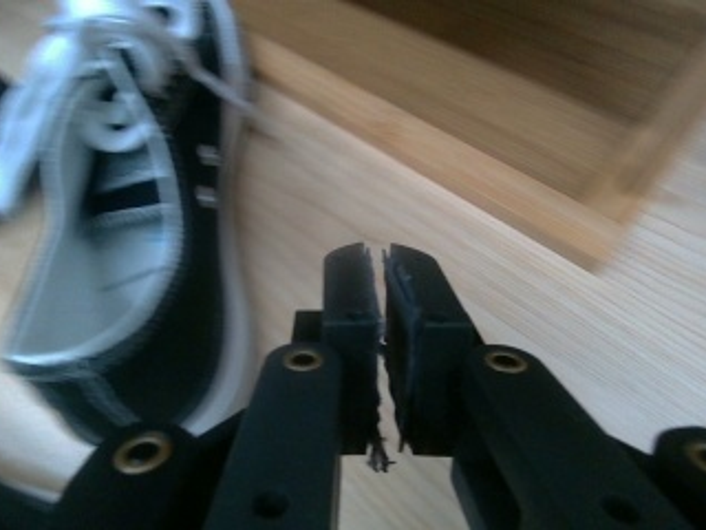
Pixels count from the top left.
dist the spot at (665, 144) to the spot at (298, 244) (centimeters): 16.7
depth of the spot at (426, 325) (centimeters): 7.7
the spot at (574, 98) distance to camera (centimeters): 23.7
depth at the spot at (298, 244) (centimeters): 21.1
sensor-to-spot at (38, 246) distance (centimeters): 21.8
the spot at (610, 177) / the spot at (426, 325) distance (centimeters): 17.2
